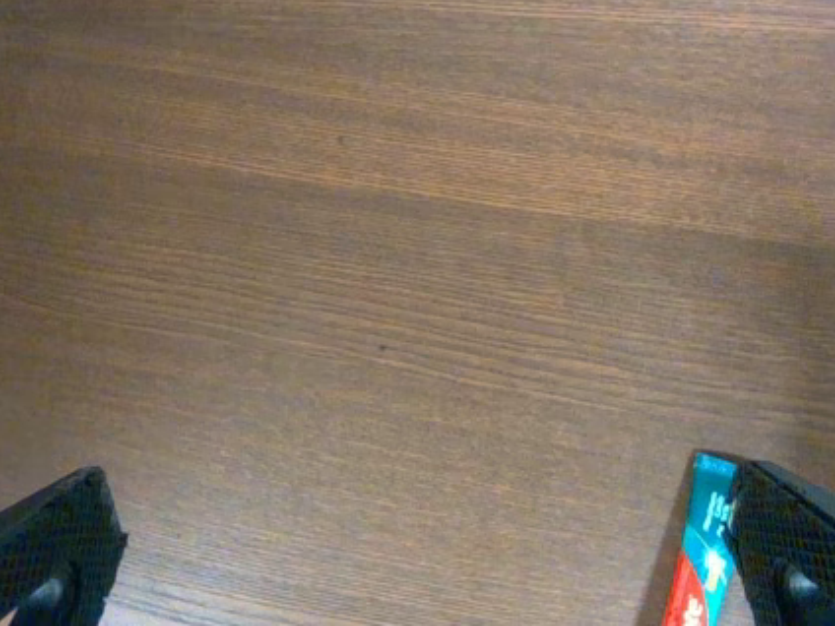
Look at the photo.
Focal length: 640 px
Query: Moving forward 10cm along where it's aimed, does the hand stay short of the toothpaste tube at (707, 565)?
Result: Yes.
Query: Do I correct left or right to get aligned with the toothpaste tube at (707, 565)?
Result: Right.
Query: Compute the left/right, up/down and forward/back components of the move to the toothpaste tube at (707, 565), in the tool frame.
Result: Right: 14.1cm, down: 20.4cm, forward: 15.4cm.
